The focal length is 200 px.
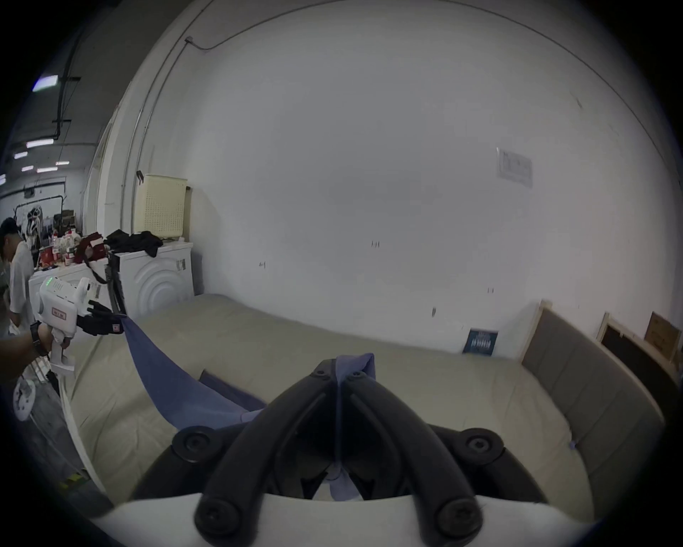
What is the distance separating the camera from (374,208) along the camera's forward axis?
0.913m

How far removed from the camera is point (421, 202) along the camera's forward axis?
0.847 metres

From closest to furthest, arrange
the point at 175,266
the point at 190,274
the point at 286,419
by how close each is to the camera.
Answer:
the point at 286,419
the point at 175,266
the point at 190,274

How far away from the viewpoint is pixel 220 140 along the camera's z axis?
1.092 meters

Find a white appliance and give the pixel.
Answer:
(155, 276)

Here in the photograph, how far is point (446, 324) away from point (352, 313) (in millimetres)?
491

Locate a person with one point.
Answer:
(19,274)

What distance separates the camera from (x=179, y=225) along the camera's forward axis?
119.0cm

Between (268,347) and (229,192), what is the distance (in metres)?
1.010

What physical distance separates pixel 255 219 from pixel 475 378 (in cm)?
138.8

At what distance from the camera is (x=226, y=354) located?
682mm

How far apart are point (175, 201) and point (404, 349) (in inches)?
70.19

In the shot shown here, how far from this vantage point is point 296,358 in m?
0.749

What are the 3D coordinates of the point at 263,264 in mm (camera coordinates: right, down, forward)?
(-467, -59, 1142)

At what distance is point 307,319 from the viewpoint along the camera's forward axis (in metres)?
1.117

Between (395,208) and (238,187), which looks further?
(238,187)

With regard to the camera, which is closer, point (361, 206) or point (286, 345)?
point (286, 345)

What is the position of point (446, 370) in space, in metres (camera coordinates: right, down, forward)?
(0.449, 0.411, 0.729)

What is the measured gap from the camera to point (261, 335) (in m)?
0.871
